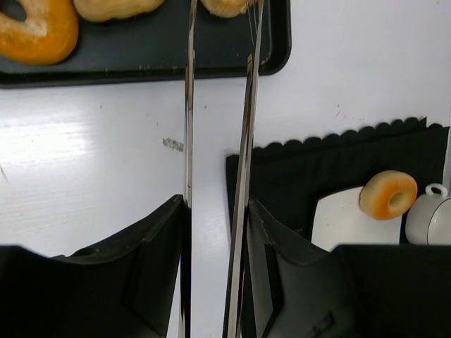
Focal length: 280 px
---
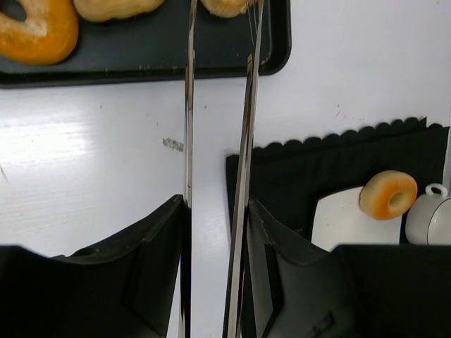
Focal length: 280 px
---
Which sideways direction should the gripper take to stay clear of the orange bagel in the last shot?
Left
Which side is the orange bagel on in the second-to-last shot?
Right
